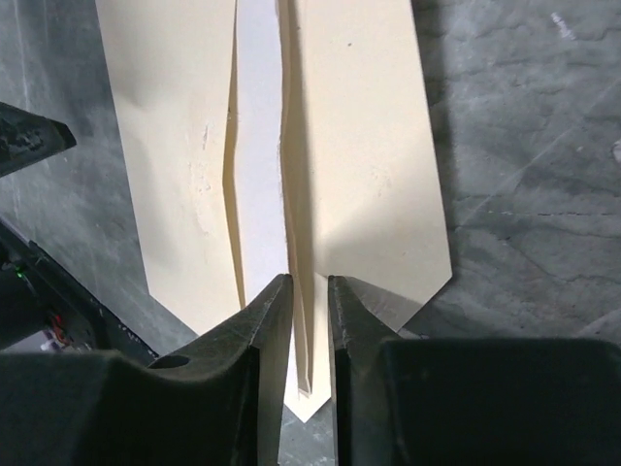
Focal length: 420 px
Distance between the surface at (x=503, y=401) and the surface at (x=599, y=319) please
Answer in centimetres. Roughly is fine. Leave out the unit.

9

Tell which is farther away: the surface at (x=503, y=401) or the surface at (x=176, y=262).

surface at (x=176, y=262)

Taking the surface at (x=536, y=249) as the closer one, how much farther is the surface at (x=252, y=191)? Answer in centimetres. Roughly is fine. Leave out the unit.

6

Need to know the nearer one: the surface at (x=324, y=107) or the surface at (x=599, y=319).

surface at (x=599, y=319)

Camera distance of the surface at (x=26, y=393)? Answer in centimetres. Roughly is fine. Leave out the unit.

3

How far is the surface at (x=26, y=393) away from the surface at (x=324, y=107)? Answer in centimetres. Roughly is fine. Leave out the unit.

11

